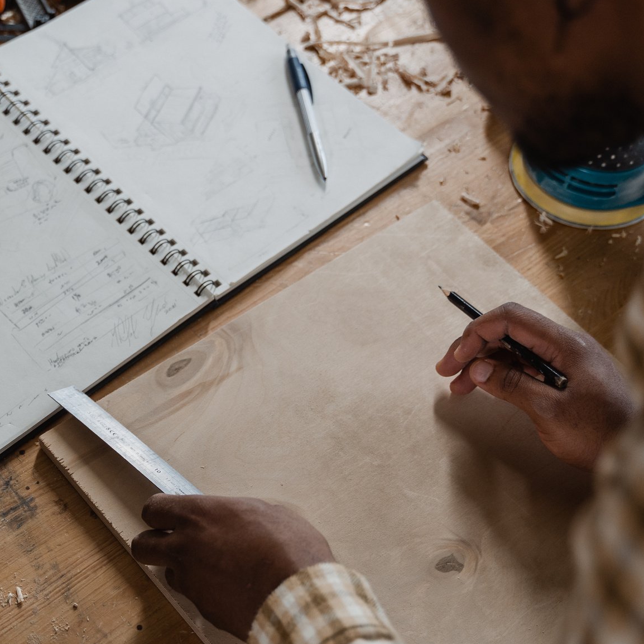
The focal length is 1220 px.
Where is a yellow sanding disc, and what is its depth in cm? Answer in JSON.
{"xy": [568, 209], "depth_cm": 99.5}
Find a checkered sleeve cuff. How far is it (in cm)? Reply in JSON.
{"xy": [311, 624], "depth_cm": 72.1}
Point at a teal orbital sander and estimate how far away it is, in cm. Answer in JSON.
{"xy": [609, 182], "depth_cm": 97.2}
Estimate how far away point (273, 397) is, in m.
0.892
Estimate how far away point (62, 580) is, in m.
0.843
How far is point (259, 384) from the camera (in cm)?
89.8
